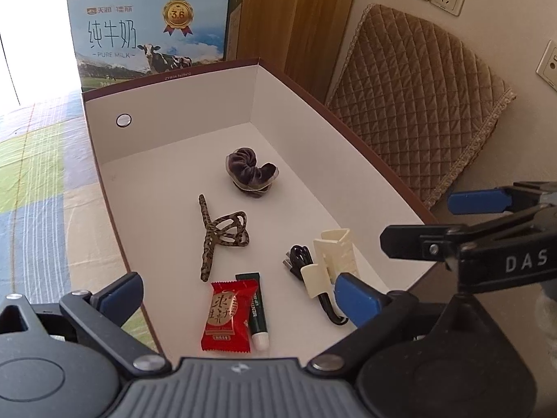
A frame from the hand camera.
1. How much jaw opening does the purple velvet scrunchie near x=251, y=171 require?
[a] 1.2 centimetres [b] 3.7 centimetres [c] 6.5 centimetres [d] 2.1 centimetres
[c]
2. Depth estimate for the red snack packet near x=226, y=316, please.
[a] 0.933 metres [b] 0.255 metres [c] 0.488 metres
[b]
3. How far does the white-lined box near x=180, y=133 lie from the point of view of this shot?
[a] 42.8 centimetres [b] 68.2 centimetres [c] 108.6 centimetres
[a]
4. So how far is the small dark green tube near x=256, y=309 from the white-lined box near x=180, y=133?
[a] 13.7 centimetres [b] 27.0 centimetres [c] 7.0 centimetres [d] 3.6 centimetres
[b]
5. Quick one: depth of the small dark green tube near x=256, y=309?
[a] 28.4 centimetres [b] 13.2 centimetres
[a]
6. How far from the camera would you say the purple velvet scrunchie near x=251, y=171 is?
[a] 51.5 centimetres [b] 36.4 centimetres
[b]
